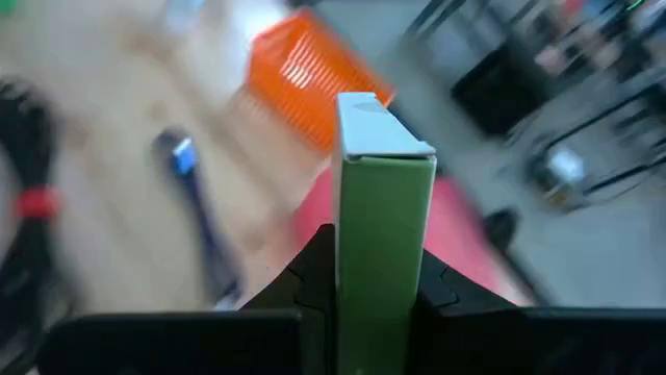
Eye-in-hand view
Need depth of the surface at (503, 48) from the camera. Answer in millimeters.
2270 millimeters.
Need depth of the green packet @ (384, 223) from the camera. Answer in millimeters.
60 millimeters.
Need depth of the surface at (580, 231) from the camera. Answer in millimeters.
2594 millimeters.
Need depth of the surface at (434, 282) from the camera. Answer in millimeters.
68 millimeters.
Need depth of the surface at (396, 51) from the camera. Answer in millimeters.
2449 millimeters.
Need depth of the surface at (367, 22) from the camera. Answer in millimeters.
2437 millimeters.
